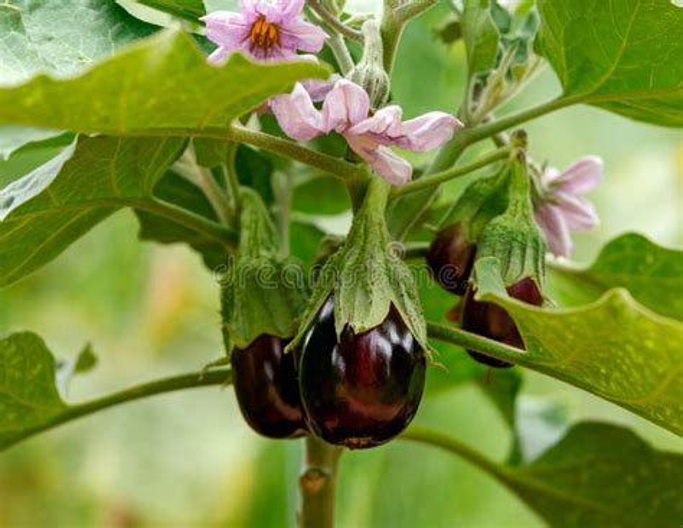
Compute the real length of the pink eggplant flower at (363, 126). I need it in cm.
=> At its longest, the pink eggplant flower at (363, 126) measures roughly 6.2 cm.
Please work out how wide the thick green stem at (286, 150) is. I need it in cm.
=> To grasp the thick green stem at (286, 150), the gripper must open about 0.6 cm.
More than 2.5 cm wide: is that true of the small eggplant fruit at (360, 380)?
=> Yes.
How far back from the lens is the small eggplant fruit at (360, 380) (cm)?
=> The small eggplant fruit at (360, 380) lies at roughly 65.2 cm from the camera.
